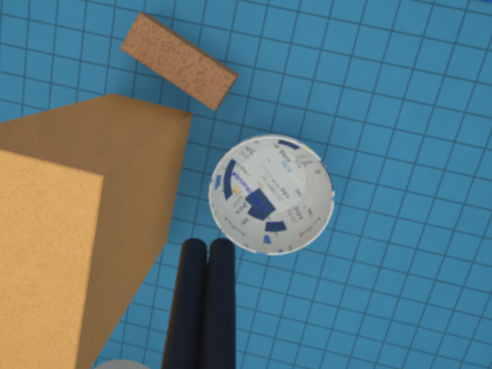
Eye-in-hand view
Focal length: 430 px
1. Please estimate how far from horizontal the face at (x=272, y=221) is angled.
50°
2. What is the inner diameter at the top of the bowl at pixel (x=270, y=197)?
8.8 centimetres
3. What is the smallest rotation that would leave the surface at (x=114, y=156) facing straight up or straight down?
90°
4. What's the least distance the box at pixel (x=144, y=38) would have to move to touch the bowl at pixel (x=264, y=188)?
3.0 centimetres
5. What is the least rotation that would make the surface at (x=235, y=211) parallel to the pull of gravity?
32°
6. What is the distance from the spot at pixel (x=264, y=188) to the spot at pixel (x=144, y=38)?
14.9 centimetres
